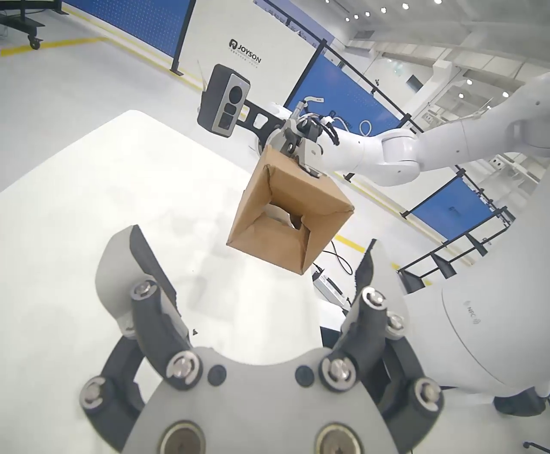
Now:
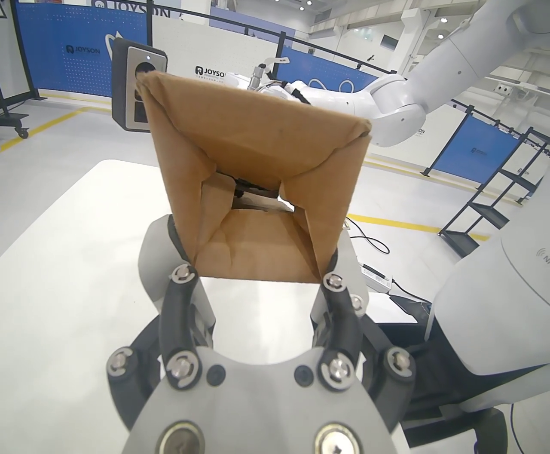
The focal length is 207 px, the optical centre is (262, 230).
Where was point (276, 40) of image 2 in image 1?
[314, 44]
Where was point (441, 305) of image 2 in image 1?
hidden
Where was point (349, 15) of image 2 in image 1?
[387, 44]
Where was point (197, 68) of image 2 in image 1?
[232, 41]
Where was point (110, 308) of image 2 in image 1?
hidden
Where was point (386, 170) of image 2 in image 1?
[372, 200]
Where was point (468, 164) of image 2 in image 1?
[442, 218]
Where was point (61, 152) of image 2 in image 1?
[67, 77]
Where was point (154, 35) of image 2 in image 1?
out of view
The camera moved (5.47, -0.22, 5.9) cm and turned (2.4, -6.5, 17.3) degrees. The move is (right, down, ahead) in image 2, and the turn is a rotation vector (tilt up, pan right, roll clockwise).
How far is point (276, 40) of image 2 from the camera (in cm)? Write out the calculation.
In image 1: (314, 44)
Lens distortion: too large to triangulate
Depth ≈ 221.3 cm
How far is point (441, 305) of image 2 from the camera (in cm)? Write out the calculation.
In image 1: hidden, so can't triangulate
Depth ≈ 39.2 cm
